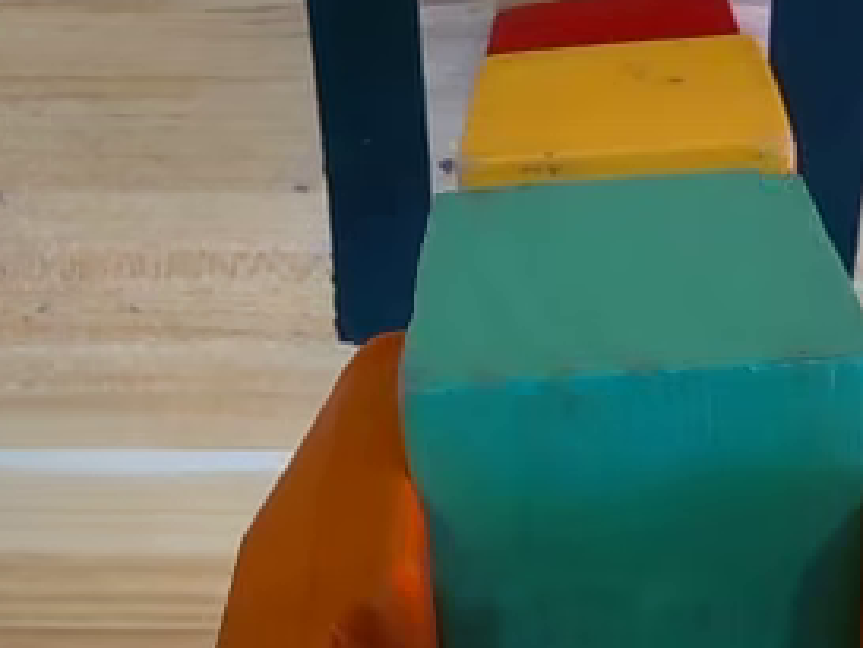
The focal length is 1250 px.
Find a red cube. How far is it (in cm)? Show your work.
Pixel: (618, 17)
Opposite edges: (495, 26), (732, 6)
Apparent span = sqrt((732 - 495)^2 + (26 - 6)^2) = 238 px
Actual span: about 4.0 cm
Distance from the camera = focal length * actual span / apparent span = 1250 * 4.0 / 238 = 21.0 cm
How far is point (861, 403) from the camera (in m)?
0.109
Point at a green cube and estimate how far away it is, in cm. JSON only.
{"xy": [636, 453], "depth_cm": 11.0}
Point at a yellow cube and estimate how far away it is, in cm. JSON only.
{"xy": [621, 112], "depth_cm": 15.2}
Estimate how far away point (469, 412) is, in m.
0.108
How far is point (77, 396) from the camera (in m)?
0.260
